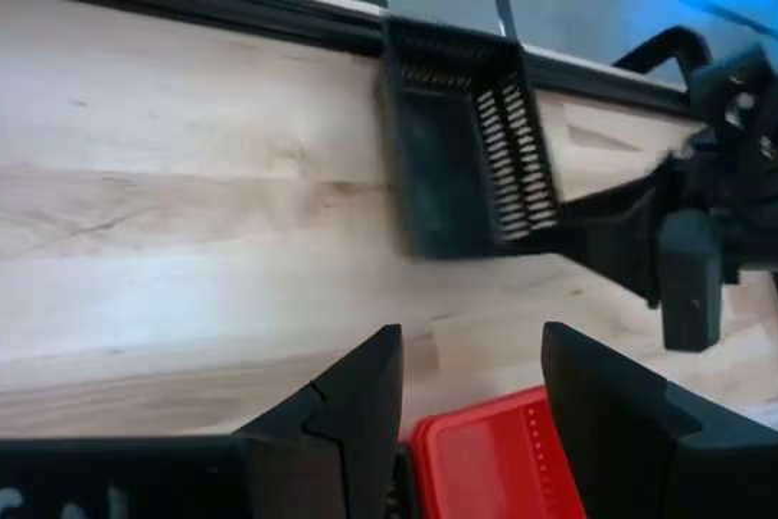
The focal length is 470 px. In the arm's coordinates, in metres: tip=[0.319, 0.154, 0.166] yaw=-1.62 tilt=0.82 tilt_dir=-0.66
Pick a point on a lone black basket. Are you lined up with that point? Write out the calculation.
Lone black basket: pixel (460, 152)
Where the gripper would land, going straight down: (279, 379)
Error right in the picture ≈ 0.117 m
Error up in the picture ≈ 0.169 m
Picture right, in the arm's axes = (cos(yaw), sin(yaw)) = (cos(-1.62), sin(-1.62)) = (-0.049, -0.999)
Picture up, in the arm's axes = (-sin(yaw), cos(yaw)) = (0.999, -0.049)
Move = error right × picture right + error up × picture up = 0.117 × (-0.049, -0.999) + 0.169 × (0.999, -0.049) = (0.163, -0.125) m
Target = tip + move = (0.319, 0.154) + (0.163, -0.125) = (0.482, 0.029) m
Length of the move = √(0.163² + (-0.125)²) = 0.205 m
Lined up (within 0.02 m)? 0.205 ≥ 0.02, so no
